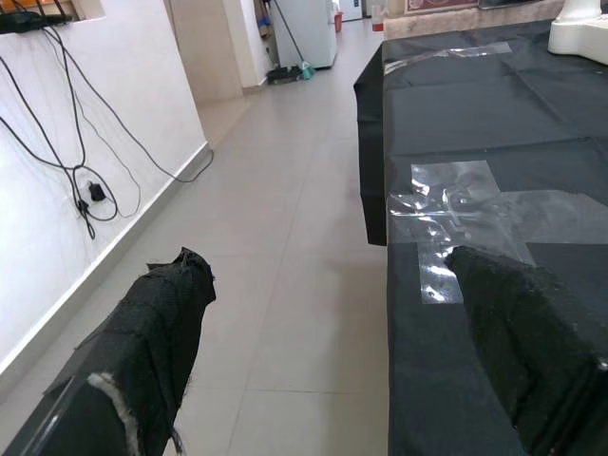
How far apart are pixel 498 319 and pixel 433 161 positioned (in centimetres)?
27.1

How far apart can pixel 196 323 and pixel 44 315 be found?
1347 mm

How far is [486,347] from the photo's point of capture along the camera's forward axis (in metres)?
0.086

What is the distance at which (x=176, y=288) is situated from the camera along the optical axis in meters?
0.081

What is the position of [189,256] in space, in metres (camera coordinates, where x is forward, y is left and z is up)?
(0.096, 0.030, -0.007)

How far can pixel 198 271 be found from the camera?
0.307 ft

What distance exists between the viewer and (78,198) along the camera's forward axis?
1307 millimetres

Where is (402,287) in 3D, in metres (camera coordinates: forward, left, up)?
(0.225, -0.053, -0.034)

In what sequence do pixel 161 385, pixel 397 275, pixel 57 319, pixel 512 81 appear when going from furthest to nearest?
pixel 57 319
pixel 512 81
pixel 397 275
pixel 161 385

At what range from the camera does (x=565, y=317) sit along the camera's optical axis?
0.064 metres

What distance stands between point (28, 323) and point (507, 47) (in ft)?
4.399

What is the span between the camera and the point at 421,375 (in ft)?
0.573

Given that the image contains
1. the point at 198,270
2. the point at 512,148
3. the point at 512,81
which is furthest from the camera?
the point at 512,81

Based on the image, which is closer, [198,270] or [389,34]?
[198,270]

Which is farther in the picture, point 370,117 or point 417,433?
point 370,117

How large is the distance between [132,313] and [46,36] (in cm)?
151.8

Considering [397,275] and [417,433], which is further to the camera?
[397,275]

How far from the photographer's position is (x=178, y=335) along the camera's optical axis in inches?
3.08

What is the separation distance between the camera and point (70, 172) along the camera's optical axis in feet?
4.201

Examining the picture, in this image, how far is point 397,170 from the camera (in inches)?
13.02

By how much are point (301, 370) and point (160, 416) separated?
94.5cm

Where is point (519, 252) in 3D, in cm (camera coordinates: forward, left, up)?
(22.0, -11.8, -1.3)

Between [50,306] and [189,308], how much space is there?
4.473 ft
